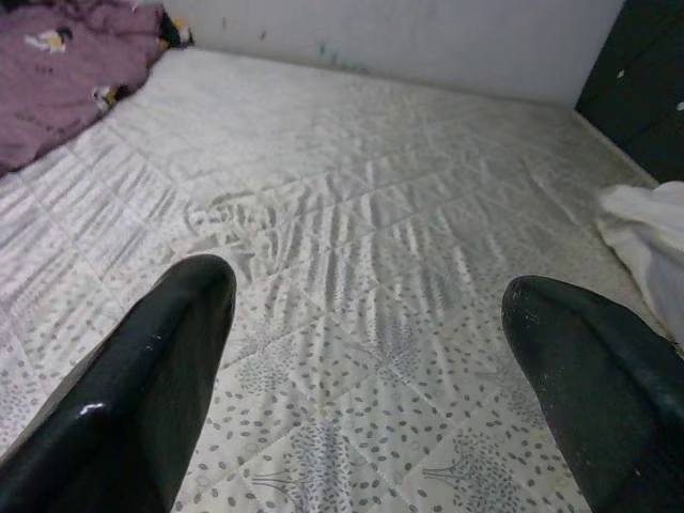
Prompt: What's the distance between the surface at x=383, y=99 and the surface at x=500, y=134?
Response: ~12.7 in

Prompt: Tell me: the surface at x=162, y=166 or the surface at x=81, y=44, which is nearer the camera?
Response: the surface at x=162, y=166

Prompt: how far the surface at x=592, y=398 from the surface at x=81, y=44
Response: ~51.3 in

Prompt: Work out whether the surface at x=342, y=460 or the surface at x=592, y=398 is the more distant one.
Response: the surface at x=342, y=460

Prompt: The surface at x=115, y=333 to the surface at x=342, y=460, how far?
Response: ~14.4 in

